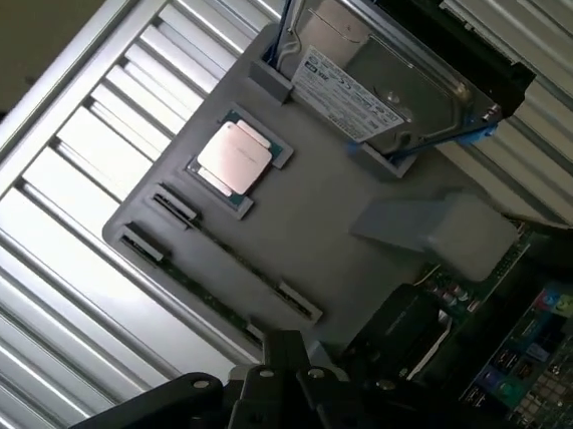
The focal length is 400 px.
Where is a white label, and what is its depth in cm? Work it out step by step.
Pixel: (322, 83)
Endpoints: (299, 66), (381, 132)
Size in pixels = √((381 - 299)² + (132 - 66)²) = 105 px
True size ≈ 6.1 cm
Distance from the camera = focal length · true size / size in pixels = 400 · 6.1 / 105 = 23.2 cm
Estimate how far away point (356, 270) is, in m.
0.29
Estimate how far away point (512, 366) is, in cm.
26.8
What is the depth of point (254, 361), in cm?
29.8
